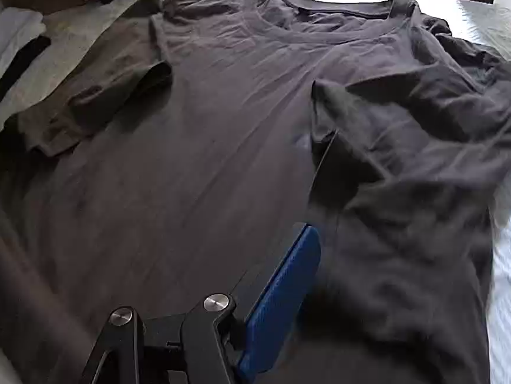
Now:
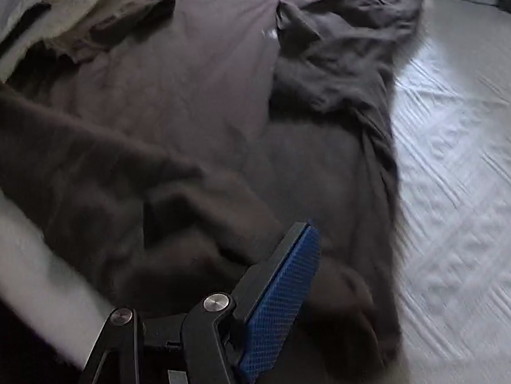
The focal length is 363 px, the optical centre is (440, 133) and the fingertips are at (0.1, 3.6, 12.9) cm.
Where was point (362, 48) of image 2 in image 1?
[444, 205]
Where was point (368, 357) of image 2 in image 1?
out of view
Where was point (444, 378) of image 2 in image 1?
out of view
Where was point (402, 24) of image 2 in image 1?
[503, 140]
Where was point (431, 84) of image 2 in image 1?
out of view
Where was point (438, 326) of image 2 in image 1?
out of view
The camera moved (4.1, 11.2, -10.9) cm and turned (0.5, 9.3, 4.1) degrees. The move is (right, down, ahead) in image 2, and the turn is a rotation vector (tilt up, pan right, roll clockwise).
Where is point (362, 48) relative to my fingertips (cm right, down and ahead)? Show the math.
Same point in image 1: (444, 205)
Lens distortion: small
With the camera's turn undone = (444, 205) rotated by (-0.5, -9.3, -4.1) degrees = (390, 211)
Shift in y = 211 − 48 = 163 px
Pixels from centre = 211 − 133 = 78 px
Depth = (focal length × move down − pixels from centre × move ahead) / shift = (363 × 11.2 − 78 × (-10.9)) / 163 = (4065.6 − (-850.2)) / 163 = 4915.8 / 163 = 30.2 cm
Right of the camera ≈ -6.8 cm
Down from the camera ≈ -7.3 cm
Offset = (right, down, depth) − fingertips = (-6.8, -7.3, 30.2) − (0.1, 3.6, 12.9) = (-6.9, -10.9, 17.3) cm
Would closing now pinch that exact spot? no
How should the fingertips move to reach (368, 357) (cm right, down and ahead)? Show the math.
Same point in image 1: out of view, so can't triangulate
Depth ≈ 14.1 cm
Right of the camera ≈ -3.3 cm
Down from the camera ≈ 10.3 cm
Offset = (right, down, depth) − fingertips = (-3.3, 10.3, 14.1) − (0.1, 3.6, 12.9) = (-3.4, 6.7, 1.2) cm
Would closing now pinch that exact spot? no
